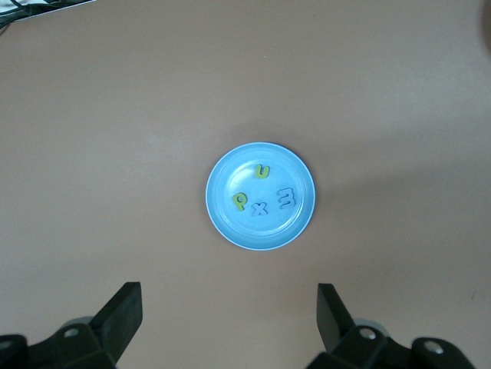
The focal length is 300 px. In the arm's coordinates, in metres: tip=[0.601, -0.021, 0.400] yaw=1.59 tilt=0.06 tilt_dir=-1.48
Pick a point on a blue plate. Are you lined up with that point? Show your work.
Blue plate: at (259, 187)
Going straight down, the gripper lands at: (255, 201)
Offset right in the image ≈ 0.009 m
Offset up in the image ≈ 0.025 m
Image right, in the arm's axes = (cos(yaw), sin(yaw)) = (cos(1.59), sin(1.59)) = (-0.019, 1.000)
Image up, in the arm's axes = (-sin(yaw), cos(yaw)) = (-1.000, -0.019)
Move = offset right * image right + offset up * image up = 0.009 * (-0.019, 1.000) + 0.025 * (-1.000, -0.019) = (-0.025, 0.009) m
New position = tip + move = (0.601, -0.021) + (-0.025, 0.009) = (0.576, -0.012) m
Distance to move = sqrt((-0.025)^2 + 0.009^2) = 0.027 m
Lined up (within 0.02 m)? 0.027 >= 0.02, so no
